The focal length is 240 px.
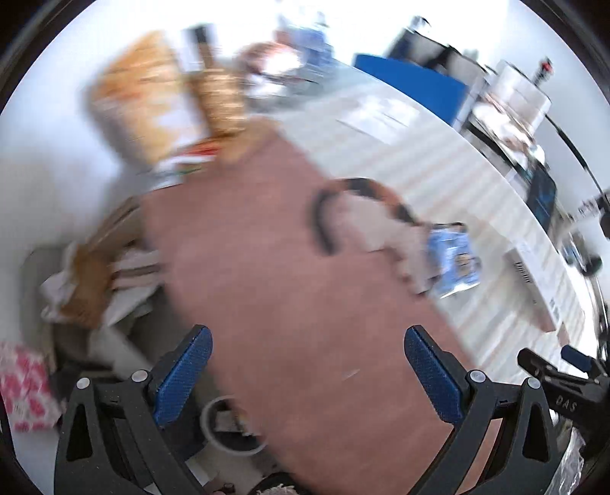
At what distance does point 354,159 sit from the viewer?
0.404 m

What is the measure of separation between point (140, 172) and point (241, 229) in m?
0.473

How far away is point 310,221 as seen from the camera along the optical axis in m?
0.357

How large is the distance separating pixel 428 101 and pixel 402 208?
0.660 meters

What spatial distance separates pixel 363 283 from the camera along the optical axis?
1.058ft

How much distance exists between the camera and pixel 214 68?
285 millimetres

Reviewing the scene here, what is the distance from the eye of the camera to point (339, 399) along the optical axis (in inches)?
10.50

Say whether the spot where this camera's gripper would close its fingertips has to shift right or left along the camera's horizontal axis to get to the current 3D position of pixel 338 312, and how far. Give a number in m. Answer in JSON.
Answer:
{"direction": "right", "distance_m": 0.042}

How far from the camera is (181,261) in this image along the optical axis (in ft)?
1.093

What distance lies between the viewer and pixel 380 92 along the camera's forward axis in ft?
1.632

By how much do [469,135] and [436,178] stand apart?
3.669 feet

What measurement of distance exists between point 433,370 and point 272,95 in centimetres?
57.6

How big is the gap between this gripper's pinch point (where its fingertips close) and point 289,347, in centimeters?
18.3

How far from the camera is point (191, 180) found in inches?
15.35

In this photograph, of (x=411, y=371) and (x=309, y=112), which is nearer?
(x=411, y=371)

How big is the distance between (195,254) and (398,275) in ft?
1.015

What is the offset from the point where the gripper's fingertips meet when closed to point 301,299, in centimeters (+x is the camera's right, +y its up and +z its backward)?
(-0.8, -2.2, -18.5)

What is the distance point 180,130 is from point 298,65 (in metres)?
0.337

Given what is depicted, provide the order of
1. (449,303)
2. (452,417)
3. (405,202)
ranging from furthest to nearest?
(405,202), (449,303), (452,417)

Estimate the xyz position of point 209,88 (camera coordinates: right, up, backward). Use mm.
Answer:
(-177, 305, -313)

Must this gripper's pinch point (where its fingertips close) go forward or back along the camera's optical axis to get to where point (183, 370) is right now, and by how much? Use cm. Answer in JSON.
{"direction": "back", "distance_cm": 5.3}

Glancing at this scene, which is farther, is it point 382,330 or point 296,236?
point 296,236

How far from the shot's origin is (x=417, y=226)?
13.97 inches

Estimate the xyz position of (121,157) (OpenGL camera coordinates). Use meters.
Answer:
(-0.505, 0.272, -0.440)

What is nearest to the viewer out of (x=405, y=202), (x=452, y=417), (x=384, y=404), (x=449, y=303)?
(x=452, y=417)

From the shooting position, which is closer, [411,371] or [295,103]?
[411,371]

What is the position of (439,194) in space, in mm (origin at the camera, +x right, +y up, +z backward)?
(246, 120, -380)
